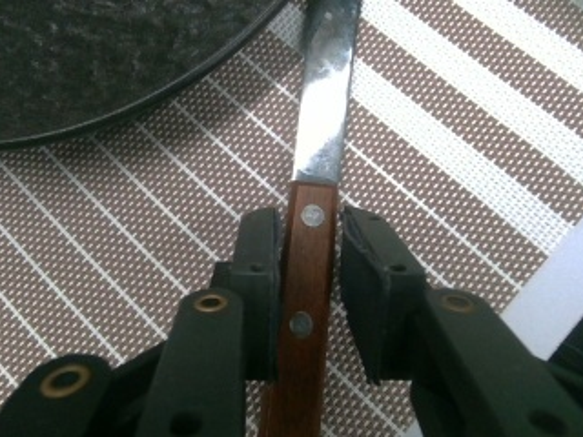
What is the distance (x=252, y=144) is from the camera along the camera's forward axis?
0.12 m

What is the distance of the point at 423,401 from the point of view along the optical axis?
0.220 feet

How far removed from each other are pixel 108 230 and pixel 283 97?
6.7 cm

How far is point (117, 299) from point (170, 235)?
0.079 ft

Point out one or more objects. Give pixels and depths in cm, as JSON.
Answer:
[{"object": "knife", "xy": [306, 264], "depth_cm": 9.1}]

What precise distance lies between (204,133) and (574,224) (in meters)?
0.11

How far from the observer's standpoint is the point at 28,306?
111mm

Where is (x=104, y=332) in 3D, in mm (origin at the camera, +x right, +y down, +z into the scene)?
(-54, 33, 111)

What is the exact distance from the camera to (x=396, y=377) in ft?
0.24

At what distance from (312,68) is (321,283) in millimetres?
59

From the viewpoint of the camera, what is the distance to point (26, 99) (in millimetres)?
101

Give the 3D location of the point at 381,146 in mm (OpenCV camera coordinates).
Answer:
(27, -21, 120)

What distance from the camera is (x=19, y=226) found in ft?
0.38

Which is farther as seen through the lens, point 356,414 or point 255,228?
point 356,414

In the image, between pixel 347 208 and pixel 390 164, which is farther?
pixel 390 164

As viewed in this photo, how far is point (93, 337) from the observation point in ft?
0.36

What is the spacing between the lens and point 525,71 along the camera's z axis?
12.3cm
